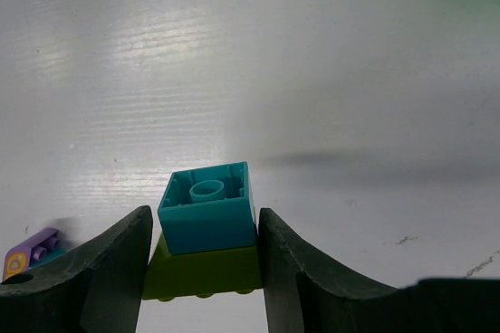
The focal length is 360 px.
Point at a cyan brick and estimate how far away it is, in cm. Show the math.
Position in the image: (208, 206)
Edges: (159, 216), (252, 203)
Span in pixels = √((252 - 159)² + (216 - 203)²) = 94 px
Real span ≈ 3.4 cm
Depth = focal length · real span / span in pixels = 360 · 3.4 / 94 = 13.0 cm
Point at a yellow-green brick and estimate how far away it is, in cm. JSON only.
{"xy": [202, 274], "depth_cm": 13.4}
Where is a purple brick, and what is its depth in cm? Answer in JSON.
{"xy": [33, 251], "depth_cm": 24.9}
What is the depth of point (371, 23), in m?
0.20
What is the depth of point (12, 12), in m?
0.24
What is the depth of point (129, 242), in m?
0.11
